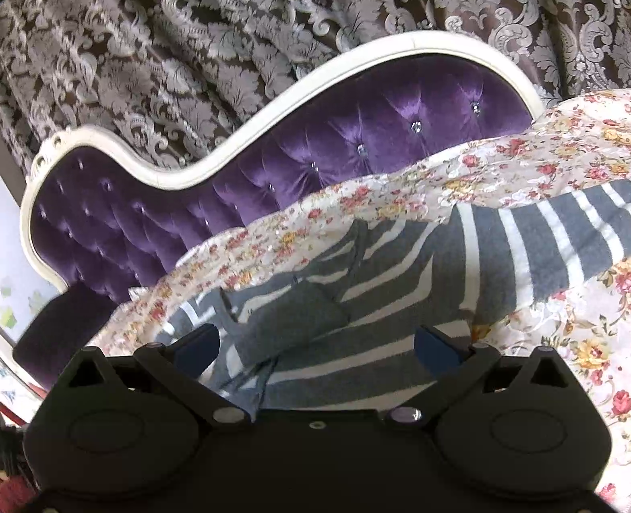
- Locate a brown curtain with one point.
- (193, 53)
- Would you say the sweater at (489, 260) is behind the point at (458, 155), depth-wise, from the camera's view? Reply YES or NO.
- NO
- What is the depth value of the purple tufted headboard at (334, 126)? Tell me briefly.
- Close to 432mm.
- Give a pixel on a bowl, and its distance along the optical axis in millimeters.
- I don't see any bowl in this image.
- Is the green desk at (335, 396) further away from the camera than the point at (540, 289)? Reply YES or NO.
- I'd need a view that shows the green desk, and this one doesn't.
